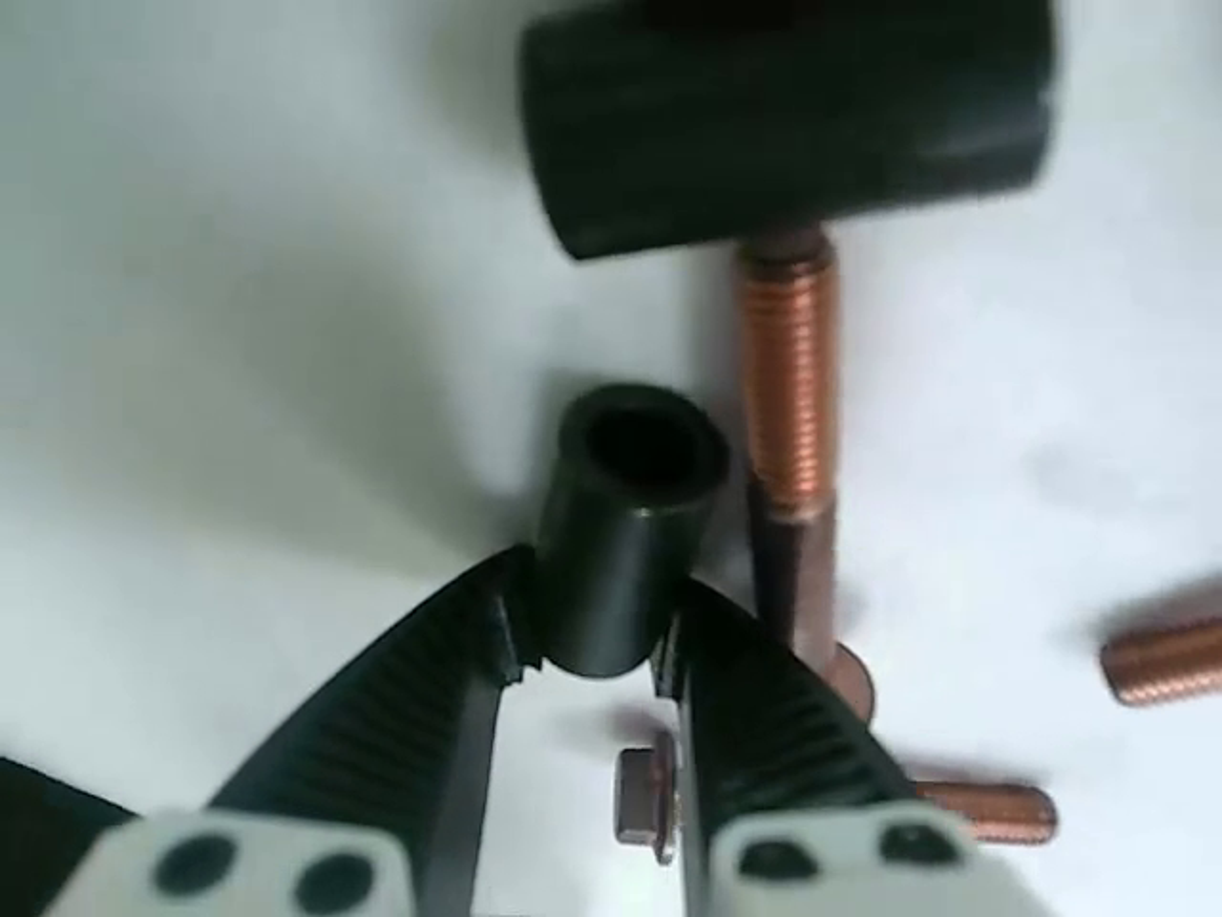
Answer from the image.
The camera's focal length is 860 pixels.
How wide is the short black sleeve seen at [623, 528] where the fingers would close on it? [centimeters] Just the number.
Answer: 1.9
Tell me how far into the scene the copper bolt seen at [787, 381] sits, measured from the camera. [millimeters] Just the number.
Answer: 88
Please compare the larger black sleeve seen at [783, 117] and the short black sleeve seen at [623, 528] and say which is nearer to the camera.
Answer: larger black sleeve
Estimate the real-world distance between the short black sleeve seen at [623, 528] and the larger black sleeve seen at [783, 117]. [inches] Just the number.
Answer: 1.9
